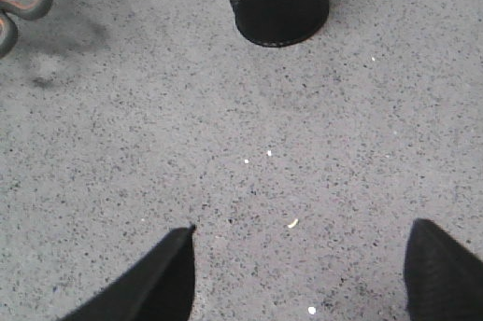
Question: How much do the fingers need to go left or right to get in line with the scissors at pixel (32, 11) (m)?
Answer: left: 0.212

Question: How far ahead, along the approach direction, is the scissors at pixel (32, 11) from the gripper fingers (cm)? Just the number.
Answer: 28.4

